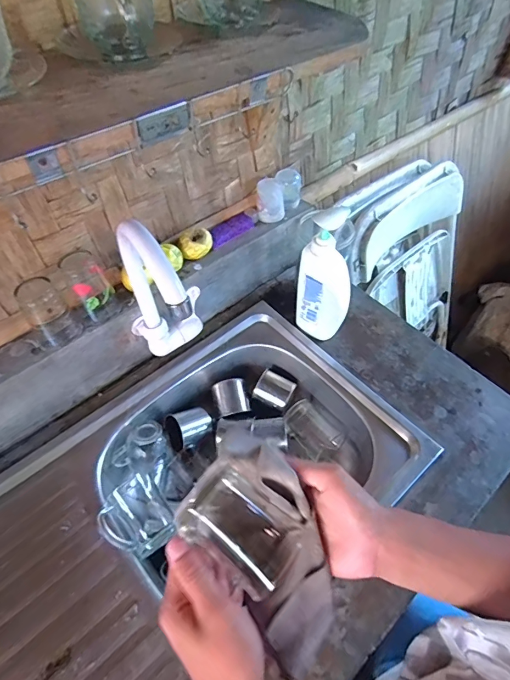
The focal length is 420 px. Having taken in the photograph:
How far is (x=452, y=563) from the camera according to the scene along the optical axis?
14.15 inches

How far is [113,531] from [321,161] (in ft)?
2.522

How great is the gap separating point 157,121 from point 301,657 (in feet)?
1.644

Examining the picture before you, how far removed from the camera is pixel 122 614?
514mm

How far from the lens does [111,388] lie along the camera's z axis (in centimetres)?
71.2

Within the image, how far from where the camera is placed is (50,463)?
62.8 cm

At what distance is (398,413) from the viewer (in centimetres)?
64.8

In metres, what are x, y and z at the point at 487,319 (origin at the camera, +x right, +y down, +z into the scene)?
(0.913, -0.084, 1.614)

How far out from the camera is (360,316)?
77.7cm

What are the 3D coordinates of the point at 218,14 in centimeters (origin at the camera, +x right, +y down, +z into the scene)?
(-4.5, -40.2, 49.7)

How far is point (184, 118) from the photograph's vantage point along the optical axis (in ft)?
1.383

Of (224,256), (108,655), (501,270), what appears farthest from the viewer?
(501,270)

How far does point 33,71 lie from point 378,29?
27.25 inches

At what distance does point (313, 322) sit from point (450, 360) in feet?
0.803

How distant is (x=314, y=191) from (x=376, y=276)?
267mm

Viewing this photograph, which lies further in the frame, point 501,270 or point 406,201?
point 501,270

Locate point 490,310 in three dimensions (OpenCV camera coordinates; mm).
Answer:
(911, -115, 1591)

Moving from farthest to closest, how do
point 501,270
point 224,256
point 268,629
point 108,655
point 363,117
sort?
1. point 501,270
2. point 363,117
3. point 224,256
4. point 108,655
5. point 268,629

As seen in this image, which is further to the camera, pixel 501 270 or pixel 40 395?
pixel 501 270

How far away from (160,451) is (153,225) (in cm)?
37.5

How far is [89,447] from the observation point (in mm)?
638

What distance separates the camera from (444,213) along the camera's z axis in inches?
42.75

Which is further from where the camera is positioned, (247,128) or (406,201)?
(406,201)
